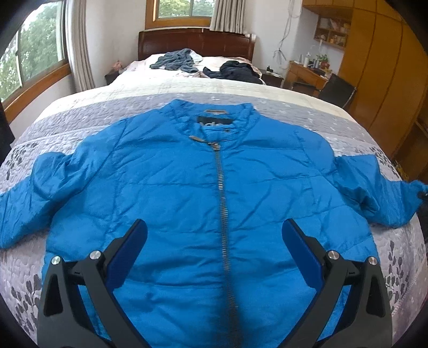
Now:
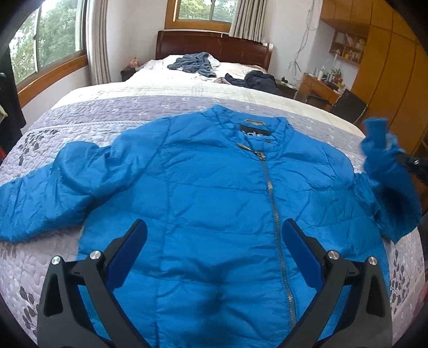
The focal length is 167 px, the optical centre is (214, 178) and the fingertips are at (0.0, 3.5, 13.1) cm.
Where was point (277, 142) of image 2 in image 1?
[237, 130]
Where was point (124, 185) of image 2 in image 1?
[77, 189]
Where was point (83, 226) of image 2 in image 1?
[50, 228]
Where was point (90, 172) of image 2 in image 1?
[53, 179]
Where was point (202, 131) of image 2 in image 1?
[155, 127]
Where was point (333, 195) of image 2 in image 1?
[304, 184]
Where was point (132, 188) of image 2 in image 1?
[84, 190]
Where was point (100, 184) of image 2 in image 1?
[57, 190]
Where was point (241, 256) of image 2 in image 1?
[174, 256]
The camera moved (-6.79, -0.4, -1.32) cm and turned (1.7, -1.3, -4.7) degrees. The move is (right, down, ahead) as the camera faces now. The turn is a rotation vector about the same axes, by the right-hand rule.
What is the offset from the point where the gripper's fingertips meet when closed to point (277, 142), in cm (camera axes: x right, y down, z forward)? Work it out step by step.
In image 1: (237, 130)
Lens distortion: too large to triangulate
Depth by eye ~ 30.5 cm
Right of the camera ~ 12.3 cm
Down from the camera ~ -7.0 cm
From the fingertips = (right, down, depth) - fingertips = (12.3, -7.0, 30.5) - (0.0, 3.5, 13.1) = (12.3, -10.5, 17.4) cm
If I closed now, would that point be between the fingertips? no
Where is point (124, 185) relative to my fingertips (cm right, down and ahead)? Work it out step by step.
In image 1: (77, 189)
Lens distortion: too large to triangulate
Depth by eye ~ 18.3 cm
Right of the camera ~ -11.0 cm
Down from the camera ~ 0.8 cm
From the fingertips = (right, down, depth) - fingertips = (-11.0, 0.8, 18.3) - (0.0, 3.5, 13.1) = (-11.0, -2.7, 5.2) cm
If I closed now, would that point be between the fingertips? no
